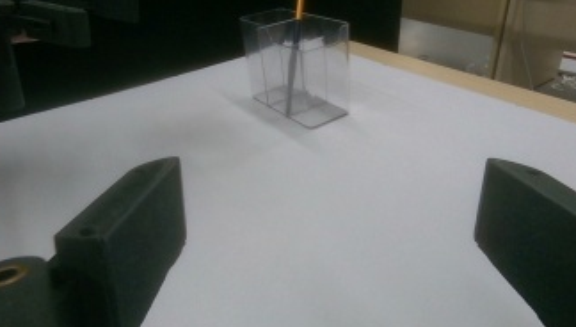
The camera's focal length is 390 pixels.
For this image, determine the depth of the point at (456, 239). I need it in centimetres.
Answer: ~26.6 centimetres.
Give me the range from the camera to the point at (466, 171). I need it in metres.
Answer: ~0.328 metres.
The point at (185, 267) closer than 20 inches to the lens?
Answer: Yes.
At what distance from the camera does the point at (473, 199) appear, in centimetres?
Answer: ~29.8 centimetres.
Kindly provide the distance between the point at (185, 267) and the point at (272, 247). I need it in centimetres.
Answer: ~6.1 centimetres.
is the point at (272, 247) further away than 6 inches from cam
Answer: Yes.
